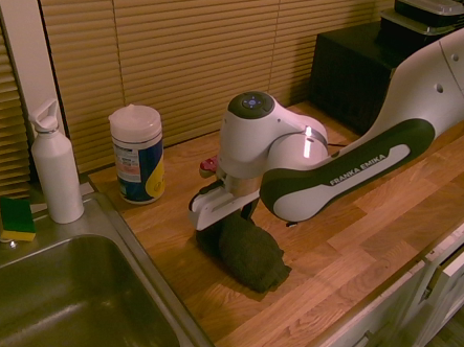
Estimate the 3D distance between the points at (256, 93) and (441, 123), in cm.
27.0
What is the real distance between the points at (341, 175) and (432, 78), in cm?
16.6
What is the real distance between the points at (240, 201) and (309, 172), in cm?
24.1
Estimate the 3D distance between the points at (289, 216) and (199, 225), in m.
0.205
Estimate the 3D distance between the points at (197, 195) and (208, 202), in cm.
2.3
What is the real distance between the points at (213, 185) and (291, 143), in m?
0.167
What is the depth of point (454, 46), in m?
0.513
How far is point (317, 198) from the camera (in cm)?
58.5
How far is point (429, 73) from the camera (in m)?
0.523
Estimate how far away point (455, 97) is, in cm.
51.6
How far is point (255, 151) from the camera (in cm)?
65.1
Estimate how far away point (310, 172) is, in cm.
57.7
